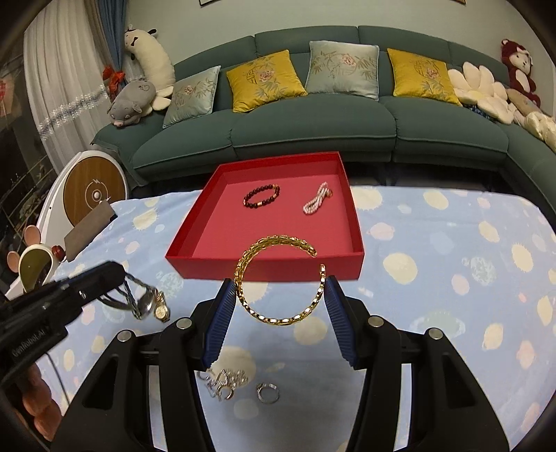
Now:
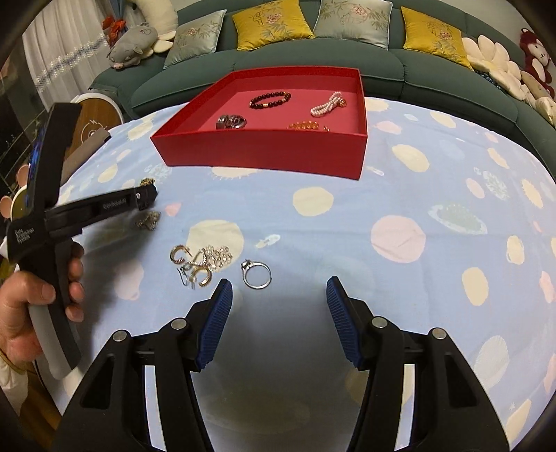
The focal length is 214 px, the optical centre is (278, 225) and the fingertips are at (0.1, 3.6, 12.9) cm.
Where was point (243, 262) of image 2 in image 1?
[257, 384]
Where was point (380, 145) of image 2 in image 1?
[372, 258]
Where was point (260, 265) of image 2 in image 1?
[271, 385]
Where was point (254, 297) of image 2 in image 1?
[266, 407]
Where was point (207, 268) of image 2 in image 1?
[229, 386]
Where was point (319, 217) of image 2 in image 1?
[316, 346]
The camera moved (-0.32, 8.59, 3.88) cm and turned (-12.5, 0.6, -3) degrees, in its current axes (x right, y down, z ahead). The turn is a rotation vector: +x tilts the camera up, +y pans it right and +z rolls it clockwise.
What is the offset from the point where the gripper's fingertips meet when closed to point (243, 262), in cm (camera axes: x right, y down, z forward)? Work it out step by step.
In image 1: (257, 384)
Lens distortion: too large to triangulate
Estimated depth ≈ 15.8 cm
Right of the camera = (x − centre x) × depth / focal length = (243 − 278) × 15.8 / 214 = -2.6 cm
Down from the camera = (y − centre y) × depth / focal length = (262 − 225) × 15.8 / 214 = 2.7 cm
Offset = (right, down, depth) − fingertips = (-2.6, 2.7, 15.8) − (0.1, 3.6, 12.9) = (-2.7, -0.9, 2.9) cm
Would the fingertips close on that exact spot? no
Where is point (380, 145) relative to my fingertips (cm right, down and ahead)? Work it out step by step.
In image 1: (372, 258)
Lens distortion: too large to triangulate
Estimated depth ≈ 21.6 cm
Right of the camera ≈ 11.8 cm
Down from the camera ≈ -9.3 cm
Offset = (right, down, depth) − fingertips = (11.8, -9.3, 21.6) − (0.1, 3.6, 12.9) = (11.7, -12.9, 8.7) cm
Would the fingertips close on that exact spot? no
